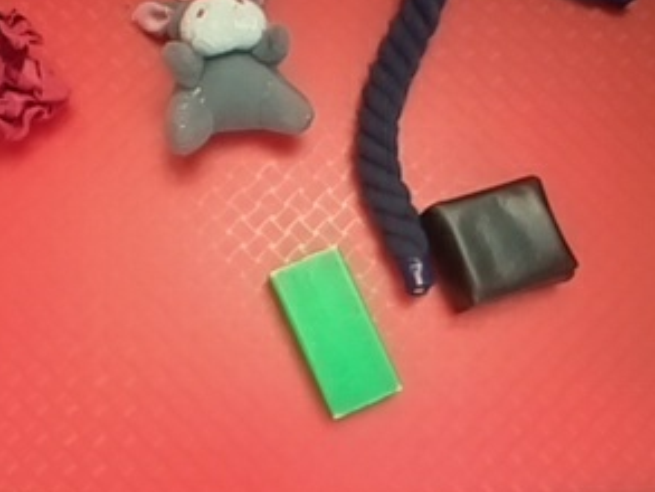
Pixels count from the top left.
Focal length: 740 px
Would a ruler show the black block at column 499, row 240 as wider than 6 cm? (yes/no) No
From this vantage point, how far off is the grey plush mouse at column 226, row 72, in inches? About 11 in
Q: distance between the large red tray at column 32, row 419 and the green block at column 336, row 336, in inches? About 5 in
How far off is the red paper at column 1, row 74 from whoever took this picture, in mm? About 274 mm
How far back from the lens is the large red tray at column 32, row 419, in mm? About 294 mm
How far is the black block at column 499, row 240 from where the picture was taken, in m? About 0.28 m
